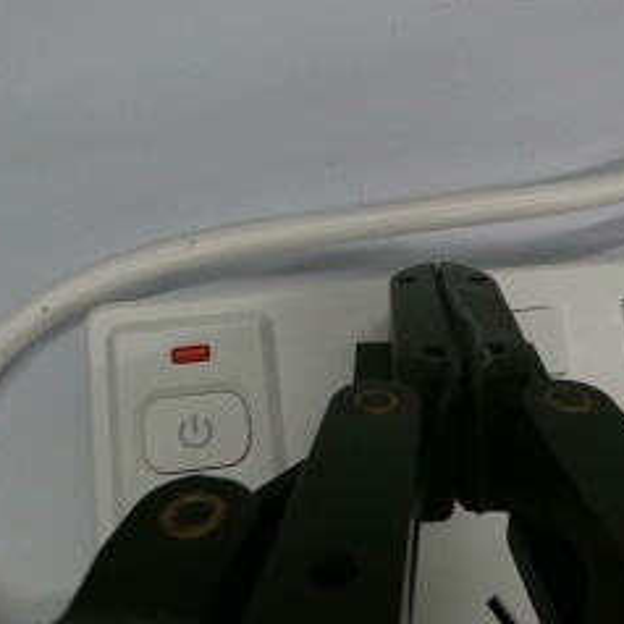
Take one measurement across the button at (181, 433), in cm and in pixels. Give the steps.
Actual size ≈ 1.8 cm
Opposite edges: (144, 436), (248, 428)
Size in pixels = √((248 − 144)² + (436 − 428)²) = 104 px
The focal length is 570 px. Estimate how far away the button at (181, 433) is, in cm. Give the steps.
Distance from the camera = focal length × actual size ÷ size in pixels = 570 × 1.8 ÷ 104 = 9.9 cm
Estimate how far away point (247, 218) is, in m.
0.135
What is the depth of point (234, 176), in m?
0.136
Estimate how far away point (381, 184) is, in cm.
14.2
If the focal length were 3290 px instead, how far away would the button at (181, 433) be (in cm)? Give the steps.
Distance from the camera = focal length × actual size ÷ size in pixels = 3290 × 1.8 ÷ 104 = 56.9 cm
